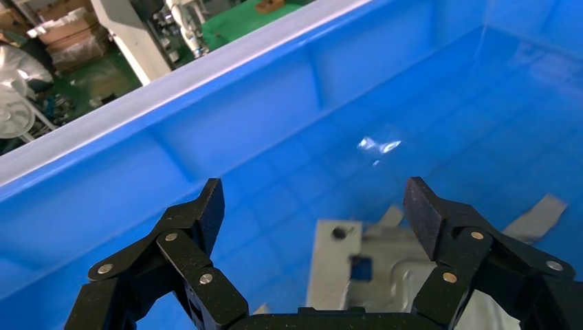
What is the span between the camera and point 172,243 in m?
0.104

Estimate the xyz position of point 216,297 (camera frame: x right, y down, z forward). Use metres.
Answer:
(-0.020, 0.035, 0.080)

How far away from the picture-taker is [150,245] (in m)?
0.107

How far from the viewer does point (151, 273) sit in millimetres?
100

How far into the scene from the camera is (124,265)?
0.096 meters

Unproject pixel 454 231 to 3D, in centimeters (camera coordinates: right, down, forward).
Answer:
(6.2, 2.4, 11.4)

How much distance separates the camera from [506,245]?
0.332 ft

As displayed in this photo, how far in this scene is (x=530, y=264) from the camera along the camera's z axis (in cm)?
9.2

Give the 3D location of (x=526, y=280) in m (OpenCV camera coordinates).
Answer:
(0.073, 0.035, 0.092)

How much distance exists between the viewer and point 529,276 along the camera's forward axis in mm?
92

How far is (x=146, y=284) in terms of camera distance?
0.101 metres

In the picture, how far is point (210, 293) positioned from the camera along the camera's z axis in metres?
0.082
